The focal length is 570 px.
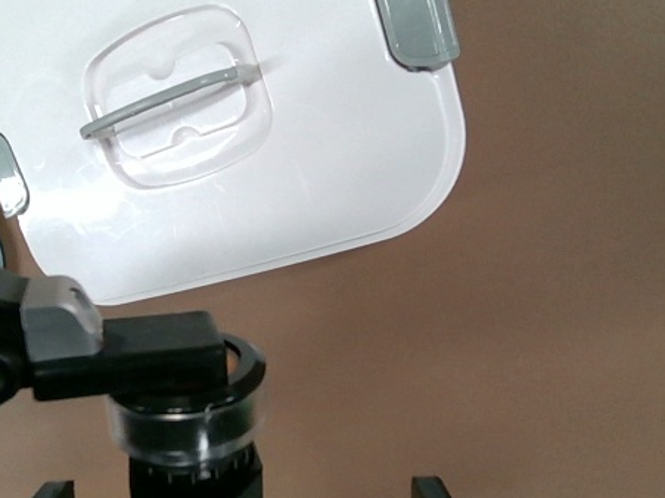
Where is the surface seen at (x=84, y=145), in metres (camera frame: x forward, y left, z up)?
(0.383, 0.171, 0.072)

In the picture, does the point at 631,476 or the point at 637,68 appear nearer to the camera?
the point at 637,68

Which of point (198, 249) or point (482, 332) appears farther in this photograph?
point (482, 332)

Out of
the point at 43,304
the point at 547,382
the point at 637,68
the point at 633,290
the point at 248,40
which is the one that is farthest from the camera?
the point at 547,382

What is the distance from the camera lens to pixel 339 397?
56.1 centimetres

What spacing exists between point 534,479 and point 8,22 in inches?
22.41

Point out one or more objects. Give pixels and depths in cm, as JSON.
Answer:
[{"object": "switch", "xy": [196, 494], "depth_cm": 23.8}]

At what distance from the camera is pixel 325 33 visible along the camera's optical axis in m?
0.326

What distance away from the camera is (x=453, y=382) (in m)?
0.528

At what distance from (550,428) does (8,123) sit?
508 mm

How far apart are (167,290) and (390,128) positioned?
19.4 centimetres

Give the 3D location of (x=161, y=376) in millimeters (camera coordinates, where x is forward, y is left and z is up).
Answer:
(220, 68, -51)

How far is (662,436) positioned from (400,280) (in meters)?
0.254

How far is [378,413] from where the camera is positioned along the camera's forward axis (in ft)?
1.821

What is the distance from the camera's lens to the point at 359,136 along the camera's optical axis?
0.338 m

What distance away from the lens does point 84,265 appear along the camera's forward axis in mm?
412

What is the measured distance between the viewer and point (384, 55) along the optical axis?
32.1 centimetres

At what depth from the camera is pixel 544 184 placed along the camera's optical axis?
46.6cm
